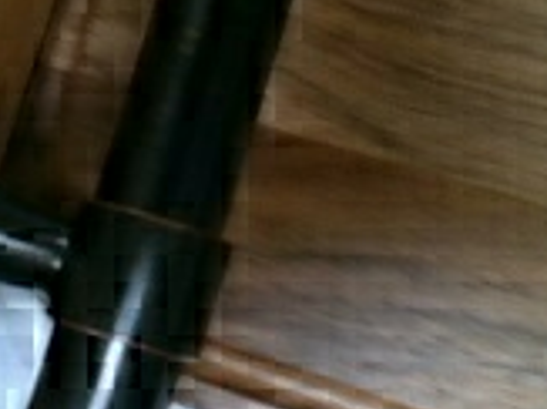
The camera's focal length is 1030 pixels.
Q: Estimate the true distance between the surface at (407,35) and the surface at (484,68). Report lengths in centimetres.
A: 1.8 centimetres
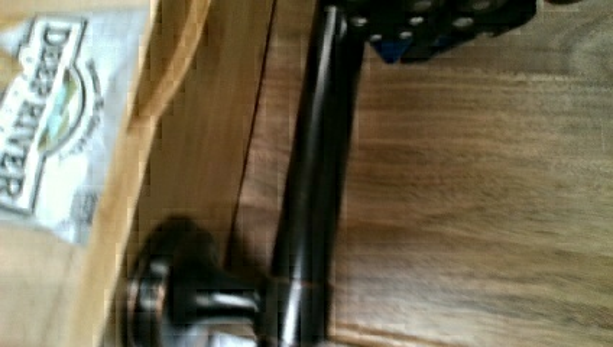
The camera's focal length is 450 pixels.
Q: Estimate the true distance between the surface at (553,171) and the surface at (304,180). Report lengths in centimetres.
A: 12.6 centimetres
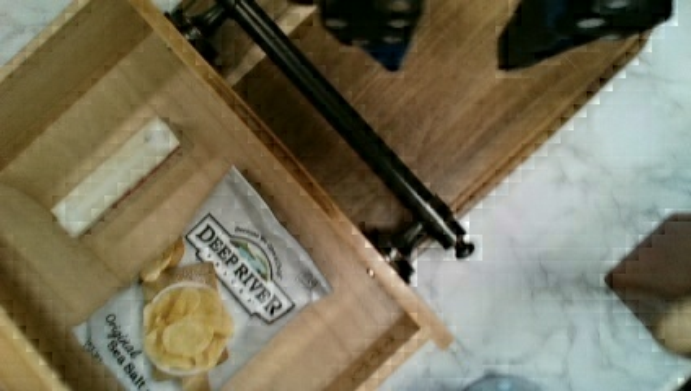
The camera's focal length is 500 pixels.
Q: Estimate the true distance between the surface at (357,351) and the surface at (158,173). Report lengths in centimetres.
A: 22.6 centimetres
